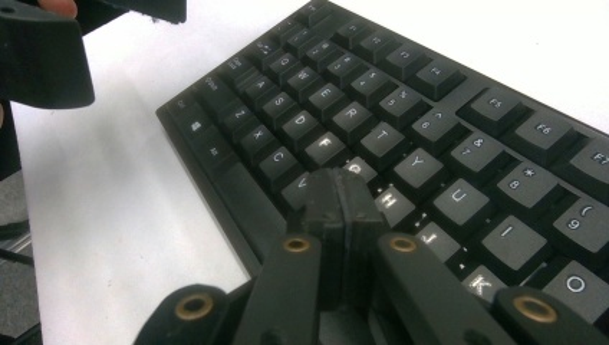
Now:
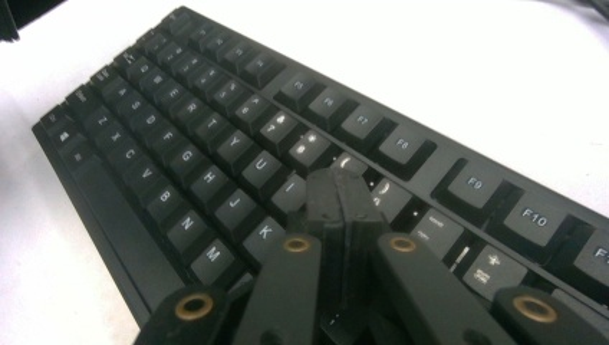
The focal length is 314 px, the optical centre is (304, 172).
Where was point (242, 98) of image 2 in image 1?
[416, 109]
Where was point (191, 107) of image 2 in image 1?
[352, 111]
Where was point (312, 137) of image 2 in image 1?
[530, 170]
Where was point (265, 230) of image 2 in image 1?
[480, 283]
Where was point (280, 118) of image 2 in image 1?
[478, 141]
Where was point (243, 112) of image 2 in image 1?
[424, 127]
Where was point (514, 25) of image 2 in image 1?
out of view
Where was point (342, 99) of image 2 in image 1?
[566, 128]
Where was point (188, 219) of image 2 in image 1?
hidden
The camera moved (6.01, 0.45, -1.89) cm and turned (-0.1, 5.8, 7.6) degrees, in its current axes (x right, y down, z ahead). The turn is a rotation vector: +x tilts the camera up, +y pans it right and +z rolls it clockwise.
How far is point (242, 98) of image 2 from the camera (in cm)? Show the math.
Match in image 1: (416, 109)
Lens distortion: small
Corrected for the turn = (416, 109) rotated by (0.1, -5.8, -7.6) degrees = (372, 98)
Disparity in x = 372 - 242 = 130 px
Pixels from centre = 372 - 304 = 68 px
Depth = (focal length · move right - pixels from centre · move ahead) / disparity = (314 · 6.01 - 68 · (-1.89)) / 130 = (1887.14 - (-128.52)) / 130 = 2015.66 / 130 = 15.5 cm
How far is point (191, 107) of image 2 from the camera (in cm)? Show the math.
Match in image 1: (352, 111)
Lens distortion: small
Corrected for the turn = (352, 111) rotated by (0.1, -5.8, -7.6) degrees = (312, 107)
Disparity in x = 312 - 191 = 121 px
Pixels from centre = 312 - 304 = 8 px
Depth = (focal length · move right - pixels from centre · move ahead) / disparity = (314 · 6.01 - 8 · (-1.89)) / 121 = (1887.14 - (-15.12)) / 121 = 1902.26 / 121 = 15.7 cm
